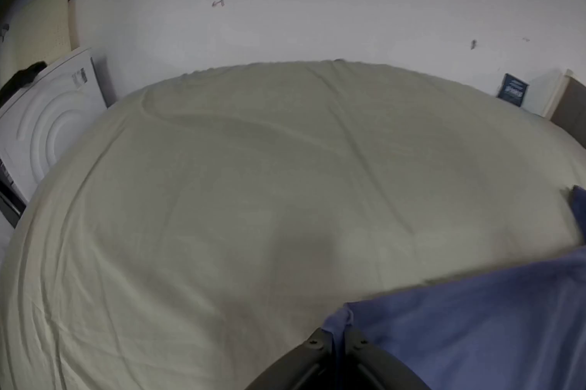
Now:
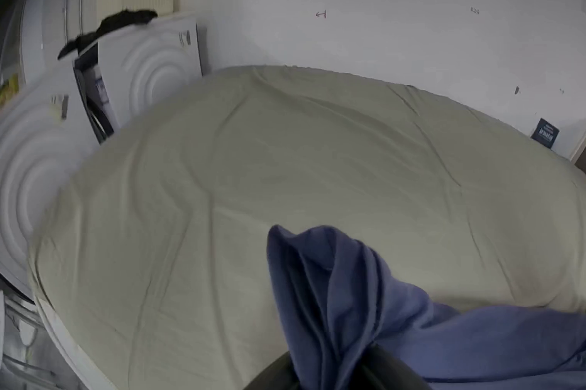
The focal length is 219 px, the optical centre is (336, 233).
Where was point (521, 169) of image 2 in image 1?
[503, 147]
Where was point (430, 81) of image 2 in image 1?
[364, 49]
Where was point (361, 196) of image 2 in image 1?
[191, 325]
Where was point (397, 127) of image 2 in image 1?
[293, 126]
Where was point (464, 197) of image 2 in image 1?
[417, 254]
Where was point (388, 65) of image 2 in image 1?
[307, 41]
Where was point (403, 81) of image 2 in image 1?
[330, 56]
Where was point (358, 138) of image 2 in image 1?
[214, 173]
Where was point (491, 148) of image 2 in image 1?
[456, 123]
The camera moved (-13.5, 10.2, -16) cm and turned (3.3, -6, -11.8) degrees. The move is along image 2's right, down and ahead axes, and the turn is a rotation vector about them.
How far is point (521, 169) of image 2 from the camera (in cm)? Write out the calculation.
Same point in image 1: (503, 147)
Lens distortion: too large to triangulate
Depth ≈ 44.6 cm
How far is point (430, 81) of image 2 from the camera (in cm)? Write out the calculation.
Same point in image 1: (364, 49)
Lens distortion: too large to triangulate
Depth ≈ 79.7 cm
